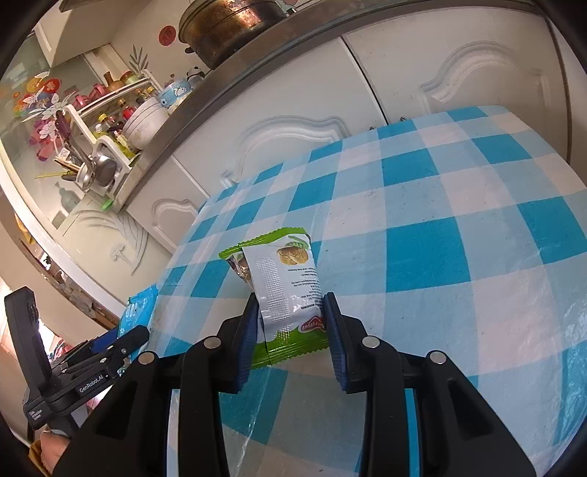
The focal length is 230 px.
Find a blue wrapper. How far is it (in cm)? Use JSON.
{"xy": [141, 308], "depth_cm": 20.3}
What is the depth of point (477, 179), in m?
0.141
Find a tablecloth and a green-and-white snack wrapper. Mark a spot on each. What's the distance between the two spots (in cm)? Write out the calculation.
Tablecloth: pixel (440, 256), depth ≈ 12.6 cm
Green-and-white snack wrapper: pixel (286, 278), depth ≈ 11.4 cm
Offset across the image ≈ 10.0 cm
Depth offset = 12.6 - 11.4 = 1.2 cm
Distance = sqrt(offset across the image^2 + depth offset^2) = sqrt(10.0^2 + 1.2^2) = 10.1 cm
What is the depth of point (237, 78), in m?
0.261
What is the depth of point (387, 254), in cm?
15.2
